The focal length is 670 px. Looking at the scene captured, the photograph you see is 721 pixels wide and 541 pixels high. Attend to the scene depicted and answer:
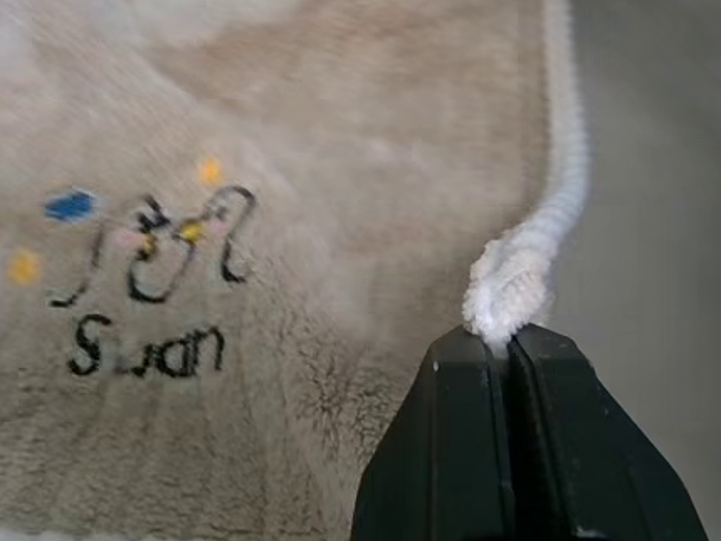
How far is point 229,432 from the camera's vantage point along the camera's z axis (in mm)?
108

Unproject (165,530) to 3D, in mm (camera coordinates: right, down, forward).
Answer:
(-28, 38, 99)

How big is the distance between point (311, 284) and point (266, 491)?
3.7 centimetres

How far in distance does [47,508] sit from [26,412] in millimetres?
19

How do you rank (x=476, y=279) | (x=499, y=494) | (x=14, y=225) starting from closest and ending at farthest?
1. (x=499, y=494)
2. (x=476, y=279)
3. (x=14, y=225)

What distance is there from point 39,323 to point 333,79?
79 mm

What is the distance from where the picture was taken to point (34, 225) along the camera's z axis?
0.137 m

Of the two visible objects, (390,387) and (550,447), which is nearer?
(550,447)

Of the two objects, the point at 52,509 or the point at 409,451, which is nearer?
the point at 409,451

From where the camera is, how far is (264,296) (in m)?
0.120

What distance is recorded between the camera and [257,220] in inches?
5.14

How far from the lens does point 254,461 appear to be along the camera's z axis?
4.09 inches

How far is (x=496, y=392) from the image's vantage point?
0.241ft

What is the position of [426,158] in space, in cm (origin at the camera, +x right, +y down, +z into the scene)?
(1.4, -2.3, 13.6)

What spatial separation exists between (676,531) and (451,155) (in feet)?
0.302

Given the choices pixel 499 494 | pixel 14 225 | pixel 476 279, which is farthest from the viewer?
pixel 14 225

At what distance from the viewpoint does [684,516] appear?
60mm

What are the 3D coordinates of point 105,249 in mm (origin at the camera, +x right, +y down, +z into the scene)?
(-49, -4, 132)

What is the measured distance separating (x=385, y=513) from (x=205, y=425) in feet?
0.177

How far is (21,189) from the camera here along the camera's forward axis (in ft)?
0.467

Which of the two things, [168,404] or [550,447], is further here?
[168,404]

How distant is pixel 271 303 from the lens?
0.119 m

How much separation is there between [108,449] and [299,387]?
3.2 centimetres
